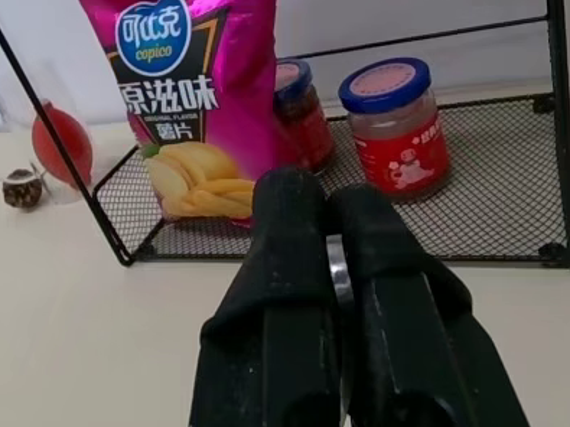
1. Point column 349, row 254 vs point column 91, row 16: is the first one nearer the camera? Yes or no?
Yes
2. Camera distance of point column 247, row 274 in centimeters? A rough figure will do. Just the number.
7
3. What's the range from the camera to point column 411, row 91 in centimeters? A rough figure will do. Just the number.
34
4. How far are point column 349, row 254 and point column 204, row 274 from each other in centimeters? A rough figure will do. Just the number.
32
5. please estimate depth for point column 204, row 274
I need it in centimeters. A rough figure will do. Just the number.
39
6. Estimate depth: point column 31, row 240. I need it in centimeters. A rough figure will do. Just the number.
50
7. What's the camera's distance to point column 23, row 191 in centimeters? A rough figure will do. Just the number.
54
